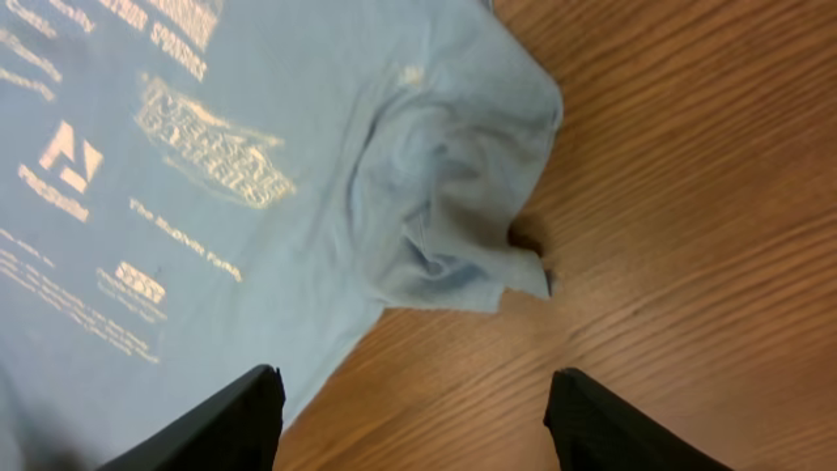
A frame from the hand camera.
- How far is the T-shirt @ (275, 156) from the end effector fingertips? In centimetres, please. Leave out the unit.
= 23.1
